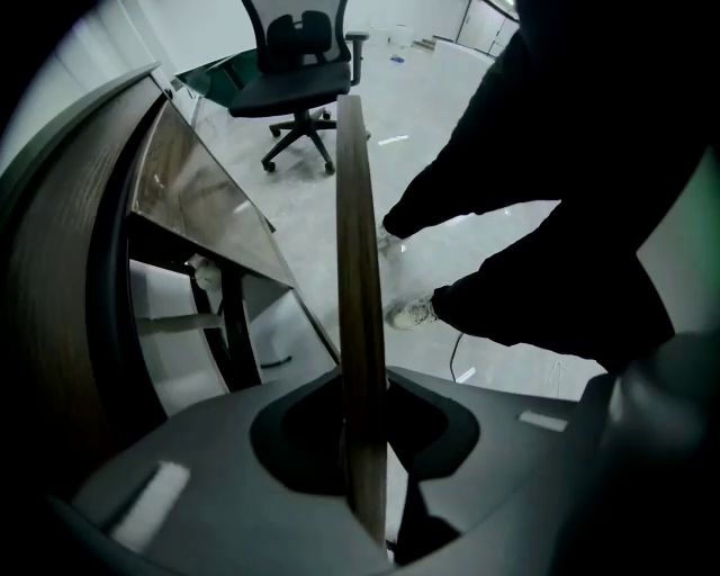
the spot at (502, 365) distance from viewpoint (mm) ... 682
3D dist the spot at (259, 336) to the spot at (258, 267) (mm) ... 269
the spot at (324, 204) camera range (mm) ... 789
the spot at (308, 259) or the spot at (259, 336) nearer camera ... spot at (259, 336)
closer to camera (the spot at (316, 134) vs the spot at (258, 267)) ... spot at (258, 267)
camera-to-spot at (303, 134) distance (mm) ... 753
